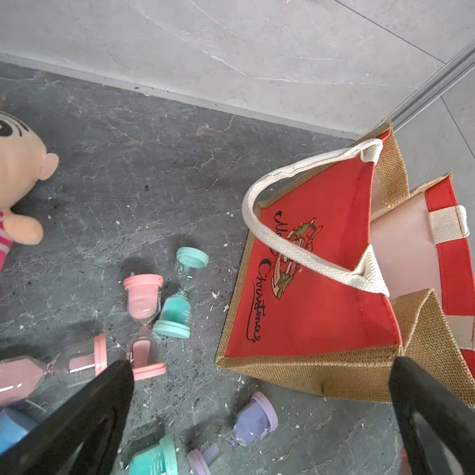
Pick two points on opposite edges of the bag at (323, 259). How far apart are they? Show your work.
Physical size ≈ 28.5 cm
Opposite edges: (243, 256), (471, 267)
Size in the image = √((471 − 243)² + (267 − 256)²) = 228 px
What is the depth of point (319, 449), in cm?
36.8
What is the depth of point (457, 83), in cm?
62.4
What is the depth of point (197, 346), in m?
0.346
